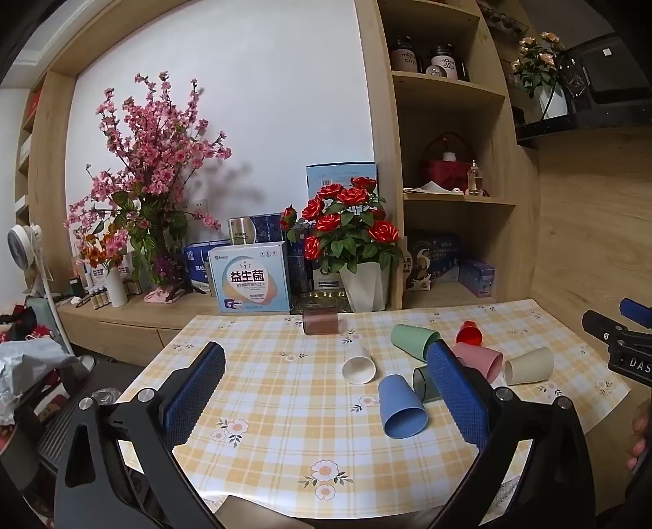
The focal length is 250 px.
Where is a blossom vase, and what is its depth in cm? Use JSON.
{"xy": [365, 287], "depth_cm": 74.0}
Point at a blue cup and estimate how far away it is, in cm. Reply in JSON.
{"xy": [404, 416], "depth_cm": 34.3}
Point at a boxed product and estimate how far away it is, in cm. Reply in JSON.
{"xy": [250, 274], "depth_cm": 82.1}
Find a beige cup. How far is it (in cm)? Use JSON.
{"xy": [358, 370], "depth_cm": 48.6}
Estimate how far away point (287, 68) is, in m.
0.84
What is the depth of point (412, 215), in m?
0.99
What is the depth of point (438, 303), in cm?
81.6
